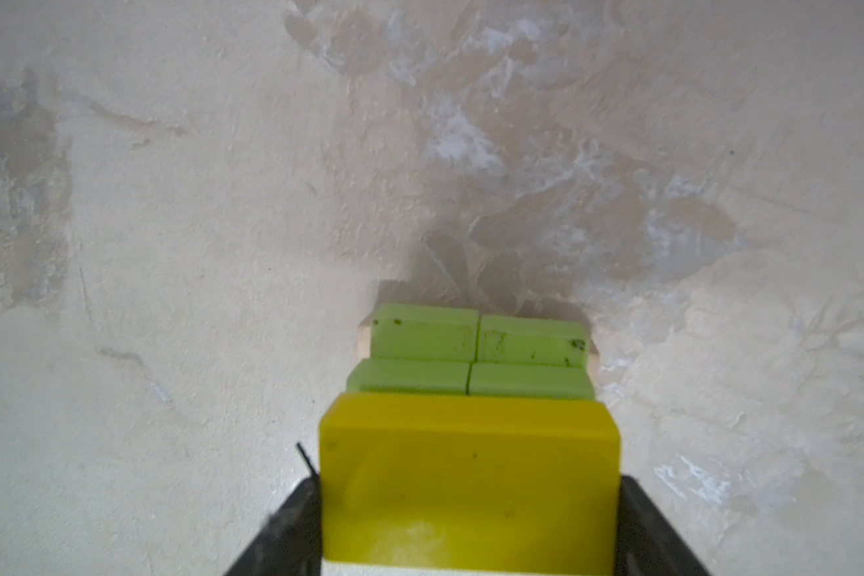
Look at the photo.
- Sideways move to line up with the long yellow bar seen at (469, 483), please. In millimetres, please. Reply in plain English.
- Roughly 2 mm right for the long yellow bar seen at (469, 483).
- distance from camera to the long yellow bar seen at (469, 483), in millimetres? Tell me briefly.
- Roughly 90 mm.
